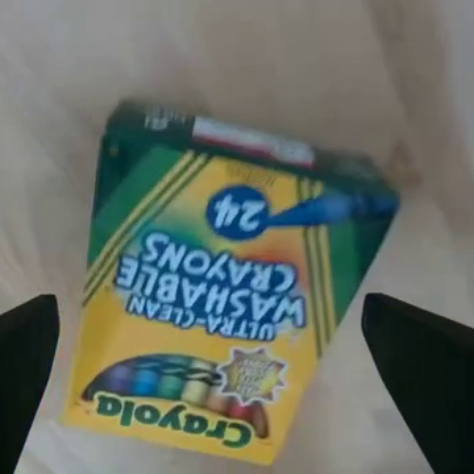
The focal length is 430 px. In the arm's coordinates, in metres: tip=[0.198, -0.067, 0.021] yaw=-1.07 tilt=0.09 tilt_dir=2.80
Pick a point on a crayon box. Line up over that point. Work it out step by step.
Crayon box: at (231, 275)
Spot straight below the gripper: (213, 298)
Error right in the image: about 0.004 m
Error up in the image: about 0.008 m
Image right, in the arm's axes = (cos(yaw), sin(yaw)) = (cos(-1.07), sin(-1.07)) = (0.480, -0.877)
Image up, in the arm's axes = (-sin(yaw), cos(yaw)) = (0.877, 0.480)
Move = error right * image right + error up * image up = 0.004 * (0.480, -0.877) + 0.008 * (0.877, 0.480) = (0.009, 0.000) m
Target = tip + move = (0.198, -0.067) + (0.009, 0.000) = (0.207, -0.067) m
Length of the move = sqrt(0.009^2 + 0.000^2) = 0.009 m
Lined up before moving (within 0.02 m)? 0.009 < 0.02, so yes
